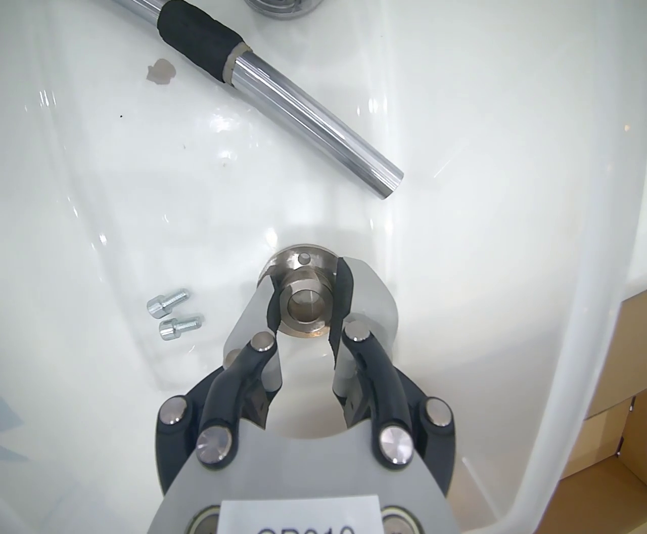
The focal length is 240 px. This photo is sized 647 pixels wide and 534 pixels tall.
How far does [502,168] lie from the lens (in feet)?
0.42

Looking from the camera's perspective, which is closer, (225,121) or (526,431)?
(225,121)

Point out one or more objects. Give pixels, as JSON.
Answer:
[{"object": "clear bin", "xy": [581, 304]}]

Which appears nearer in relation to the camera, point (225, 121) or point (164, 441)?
point (164, 441)

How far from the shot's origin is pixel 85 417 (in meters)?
0.17

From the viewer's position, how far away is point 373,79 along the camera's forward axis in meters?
0.11

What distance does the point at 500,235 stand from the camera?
0.455ft

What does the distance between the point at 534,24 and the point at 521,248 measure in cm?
12.2

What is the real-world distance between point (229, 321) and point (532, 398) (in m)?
0.23

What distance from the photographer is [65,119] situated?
4.54 inches

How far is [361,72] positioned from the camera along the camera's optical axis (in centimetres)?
11.3

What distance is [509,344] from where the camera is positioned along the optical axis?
0.16 m

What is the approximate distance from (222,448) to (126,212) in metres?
0.14

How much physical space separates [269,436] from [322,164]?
0.380 ft

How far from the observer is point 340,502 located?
4.6 centimetres

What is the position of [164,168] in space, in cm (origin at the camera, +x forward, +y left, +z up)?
(12.5, 8.2, 5.1)

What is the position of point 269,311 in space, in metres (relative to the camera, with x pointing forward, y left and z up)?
(0.103, 0.021, -0.020)

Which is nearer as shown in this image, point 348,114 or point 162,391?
point 348,114
